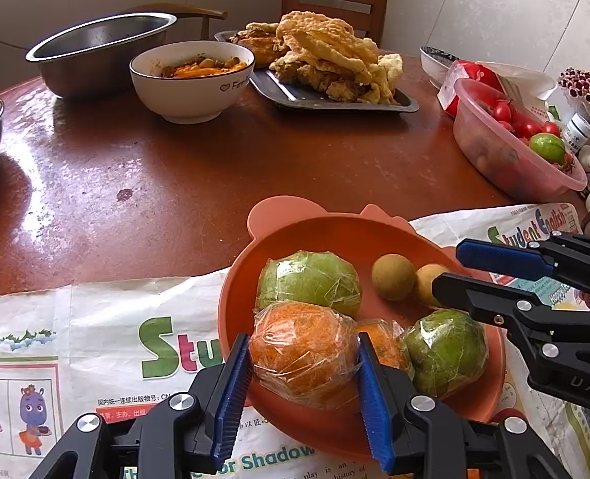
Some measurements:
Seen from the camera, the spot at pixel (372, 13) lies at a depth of 36.2 in.
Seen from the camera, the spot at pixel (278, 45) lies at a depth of 14.4 in.
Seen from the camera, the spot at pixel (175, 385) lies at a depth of 5.1 in.
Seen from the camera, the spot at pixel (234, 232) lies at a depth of 7.9 in.
